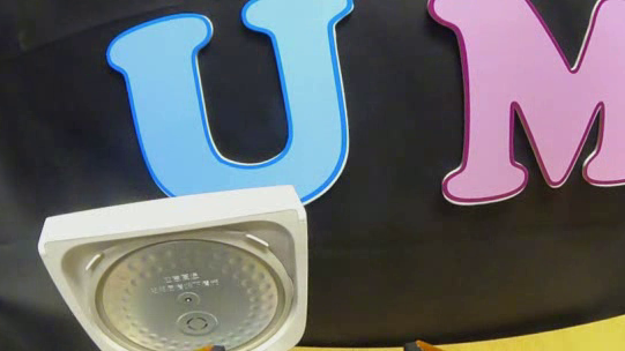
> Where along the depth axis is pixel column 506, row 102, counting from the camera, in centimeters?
38.7 cm
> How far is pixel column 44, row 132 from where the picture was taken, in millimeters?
504 mm
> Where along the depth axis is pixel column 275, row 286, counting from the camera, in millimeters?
363 mm
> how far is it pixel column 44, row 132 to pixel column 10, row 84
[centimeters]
13.9 cm
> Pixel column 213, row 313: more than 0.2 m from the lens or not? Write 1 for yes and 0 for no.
1
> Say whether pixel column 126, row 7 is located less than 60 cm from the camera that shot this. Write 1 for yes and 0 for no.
1
